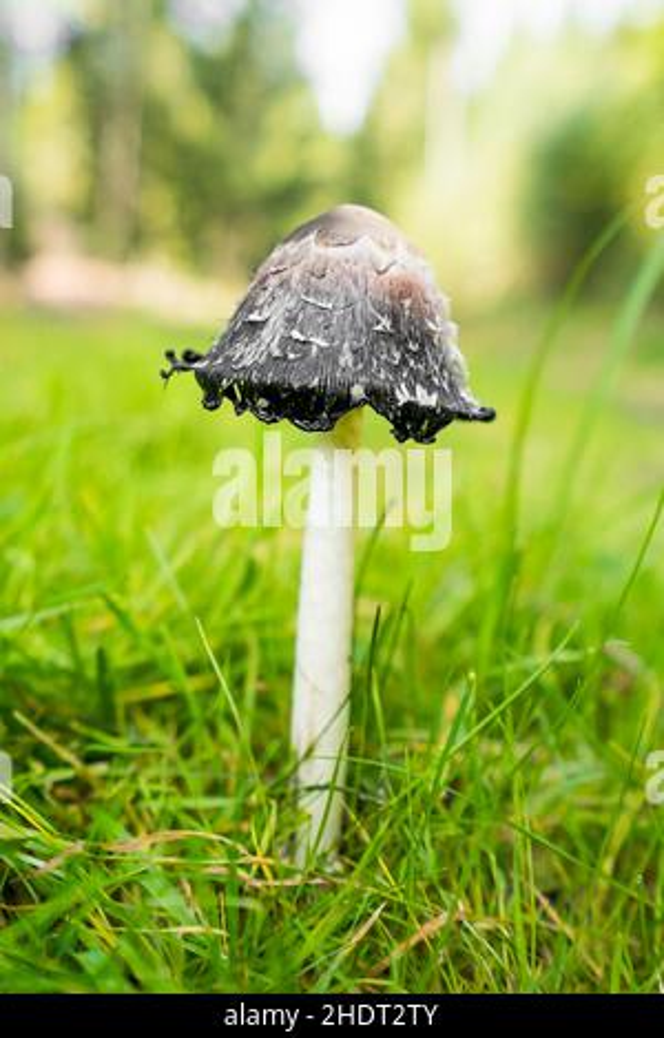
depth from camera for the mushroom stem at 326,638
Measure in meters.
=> Approx. 0.353 m.
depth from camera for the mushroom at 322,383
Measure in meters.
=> Approx. 0.309 m.
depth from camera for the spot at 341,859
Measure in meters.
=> Approx. 0.351 m.
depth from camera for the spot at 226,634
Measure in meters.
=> Approx. 0.422 m.
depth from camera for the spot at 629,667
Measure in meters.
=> Approx. 0.458 m.
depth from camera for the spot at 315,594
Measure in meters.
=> Approx. 0.353 m.
